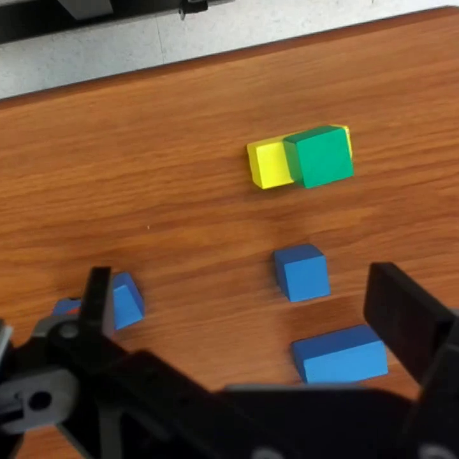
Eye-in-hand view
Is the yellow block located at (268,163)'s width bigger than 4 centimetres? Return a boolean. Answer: false
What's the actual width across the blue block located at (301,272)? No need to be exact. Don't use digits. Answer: three centimetres
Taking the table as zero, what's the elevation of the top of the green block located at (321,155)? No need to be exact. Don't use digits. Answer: five centimetres
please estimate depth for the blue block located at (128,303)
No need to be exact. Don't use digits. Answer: thirty-three centimetres
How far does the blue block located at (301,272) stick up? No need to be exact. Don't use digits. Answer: three centimetres
